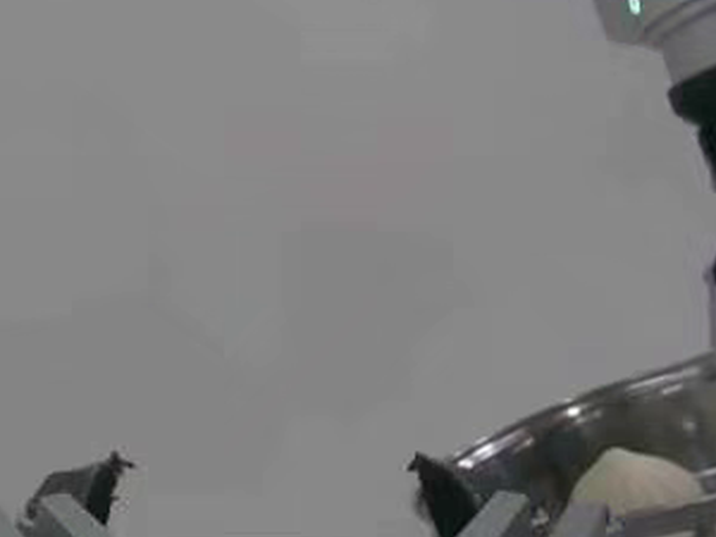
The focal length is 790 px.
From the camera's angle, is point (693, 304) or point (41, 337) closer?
point (41, 337)

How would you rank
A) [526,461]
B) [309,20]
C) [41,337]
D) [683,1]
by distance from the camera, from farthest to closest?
1. [309,20]
2. [41,337]
3. [526,461]
4. [683,1]

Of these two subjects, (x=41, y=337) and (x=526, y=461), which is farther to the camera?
(x=41, y=337)

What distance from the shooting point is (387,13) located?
77.2 centimetres

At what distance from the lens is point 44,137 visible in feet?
2.14

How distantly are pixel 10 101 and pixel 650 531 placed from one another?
581 millimetres

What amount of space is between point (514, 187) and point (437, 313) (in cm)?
14.8

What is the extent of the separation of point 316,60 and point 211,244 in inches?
7.94

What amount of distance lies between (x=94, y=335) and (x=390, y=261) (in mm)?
274

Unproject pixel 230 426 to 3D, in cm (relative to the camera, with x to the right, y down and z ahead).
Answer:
(-11.1, 13.6, 66.7)

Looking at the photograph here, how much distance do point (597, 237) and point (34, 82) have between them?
1.789 ft

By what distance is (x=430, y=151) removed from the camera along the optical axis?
0.76m

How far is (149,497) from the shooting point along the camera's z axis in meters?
0.64

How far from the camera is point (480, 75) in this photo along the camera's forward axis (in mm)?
794

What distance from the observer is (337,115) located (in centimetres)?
73.9

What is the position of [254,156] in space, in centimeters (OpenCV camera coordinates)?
(-9.6, -10.1, 70.8)

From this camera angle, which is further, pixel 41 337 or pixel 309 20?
pixel 309 20

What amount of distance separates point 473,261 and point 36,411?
1.365 ft

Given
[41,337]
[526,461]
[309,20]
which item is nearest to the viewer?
[526,461]

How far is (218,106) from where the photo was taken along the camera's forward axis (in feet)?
2.31

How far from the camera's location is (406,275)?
2.413ft

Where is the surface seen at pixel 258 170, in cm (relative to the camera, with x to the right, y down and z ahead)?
(-9.1, -8.8, 70.7)

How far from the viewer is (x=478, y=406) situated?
736 millimetres
